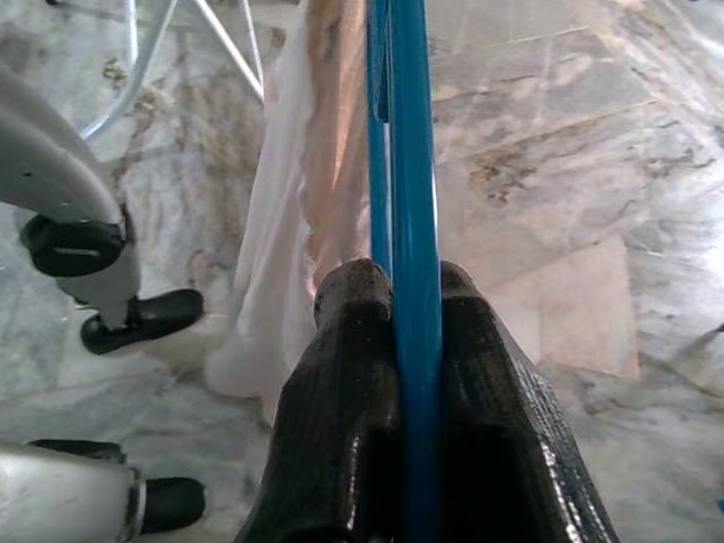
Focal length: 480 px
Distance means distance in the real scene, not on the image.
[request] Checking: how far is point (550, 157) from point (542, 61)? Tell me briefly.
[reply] Somewhere around 349 millimeters.
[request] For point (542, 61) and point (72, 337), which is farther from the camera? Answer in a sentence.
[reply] Point (542, 61) lies farther out.
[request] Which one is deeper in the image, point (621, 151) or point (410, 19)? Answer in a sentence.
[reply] It would be point (621, 151).
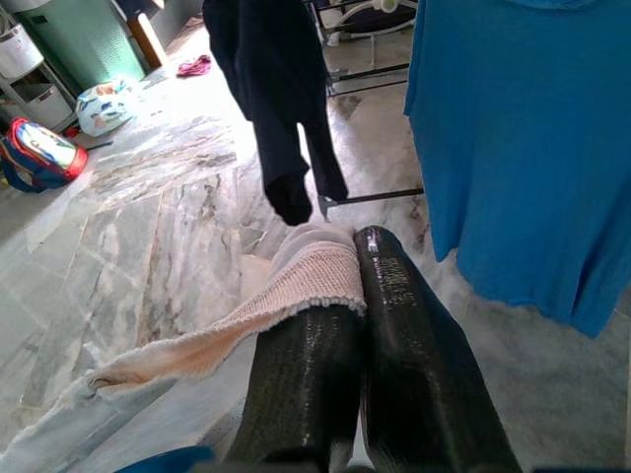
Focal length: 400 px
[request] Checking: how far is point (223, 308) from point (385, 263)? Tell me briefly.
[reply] Somewhere around 1086 millimeters.
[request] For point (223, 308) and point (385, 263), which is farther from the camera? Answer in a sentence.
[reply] Point (223, 308) lies farther out.
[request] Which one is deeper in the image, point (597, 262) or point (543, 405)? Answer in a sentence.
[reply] It would be point (543, 405).
